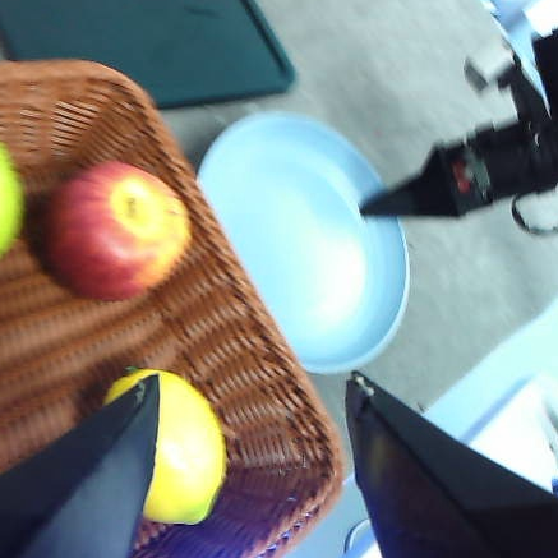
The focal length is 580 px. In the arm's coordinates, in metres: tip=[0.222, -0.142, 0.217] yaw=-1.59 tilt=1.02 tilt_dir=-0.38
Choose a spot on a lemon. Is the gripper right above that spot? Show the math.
Lemon: pixel (184, 447)
Going straight down, the gripper lands at: (43, 525)
Error right in the picture ≈ 0.048 m
Error up in the picture ≈ 0.031 m
Picture right, in the arm's axes = (cos(yaw), sin(yaw)) = (cos(-1.59), sin(-1.59)) = (-0.019, -1.000)
Picture up, in the arm's axes = (-sin(yaw), cos(yaw)) = (1.000, -0.019)
Move = error right * picture right + error up * picture up = 0.048 * (-0.019, -1.000) + 0.031 * (1.000, -0.019) = (0.030, -0.049) m
Target = tip + move = (0.222, -0.142) + (0.030, -0.049) = (0.252, -0.191) m
Distance to move = sqrt(0.030^2 + (-0.049)^2) = 0.057 m
Lined up (within 0.02 m)? 0.057 >= 0.02, so no
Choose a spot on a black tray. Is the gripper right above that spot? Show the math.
Black tray: pixel (132, 33)
Going straight down, the gripper lands at: (43, 525)
Error right in the picture ≈ -0.002 m
Error up in the picture ≈ 0.363 m
Picture right, in the arm's axes = (cos(yaw), sin(yaw)) = (cos(-1.59), sin(-1.59)) = (-0.019, -1.000)
Picture up, in the arm's axes = (-sin(yaw), cos(yaw)) = (1.000, -0.019)
Move = error right * picture right + error up * picture up = -0.002 * (-0.019, -1.000) + 0.363 * (1.000, -0.019) = (0.363, -0.005) m
Target = tip + move = (0.222, -0.142) + (0.363, -0.005) = (0.585, -0.147) m
Distance to move = sqrt(0.363^2 + (-0.005)^2) = 0.363 m
Lined up (within 0.02 m)? 0.363 >= 0.02, so no
